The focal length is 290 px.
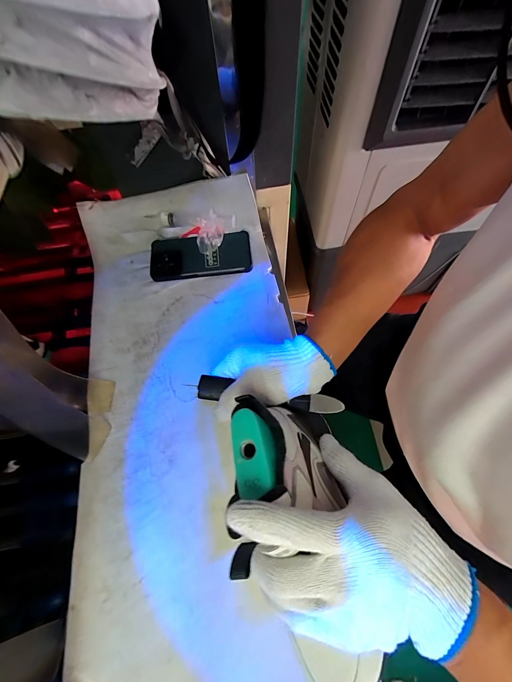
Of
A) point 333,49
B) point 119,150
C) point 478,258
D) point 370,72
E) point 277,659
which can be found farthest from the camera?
point 333,49

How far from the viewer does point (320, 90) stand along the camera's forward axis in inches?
24.73

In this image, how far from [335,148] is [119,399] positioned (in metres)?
0.621

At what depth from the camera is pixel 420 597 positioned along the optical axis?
207mm

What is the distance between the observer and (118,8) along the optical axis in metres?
0.190

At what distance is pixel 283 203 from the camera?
56.5cm

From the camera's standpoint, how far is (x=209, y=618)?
0.289 m

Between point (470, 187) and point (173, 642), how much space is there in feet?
1.701

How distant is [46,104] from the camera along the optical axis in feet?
0.655

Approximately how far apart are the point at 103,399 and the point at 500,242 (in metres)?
0.452

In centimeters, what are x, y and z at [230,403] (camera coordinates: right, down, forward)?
(-2.7, 6.7, 30.6)

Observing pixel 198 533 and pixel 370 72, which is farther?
pixel 370 72

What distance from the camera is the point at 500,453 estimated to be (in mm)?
205

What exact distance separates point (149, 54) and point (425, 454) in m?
0.452

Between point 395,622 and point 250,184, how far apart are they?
0.529m

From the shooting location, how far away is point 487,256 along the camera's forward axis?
224mm

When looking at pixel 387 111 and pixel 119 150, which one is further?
pixel 387 111

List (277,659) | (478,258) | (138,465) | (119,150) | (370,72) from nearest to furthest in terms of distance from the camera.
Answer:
(478,258)
(277,659)
(138,465)
(119,150)
(370,72)

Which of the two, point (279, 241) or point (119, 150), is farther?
point (279, 241)

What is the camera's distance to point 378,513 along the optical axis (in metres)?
0.224

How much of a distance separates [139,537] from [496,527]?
0.350 metres

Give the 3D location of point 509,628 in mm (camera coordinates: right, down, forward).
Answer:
(175, 198, 199)

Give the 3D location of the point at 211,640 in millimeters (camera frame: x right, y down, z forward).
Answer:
(-44, 292, 282)
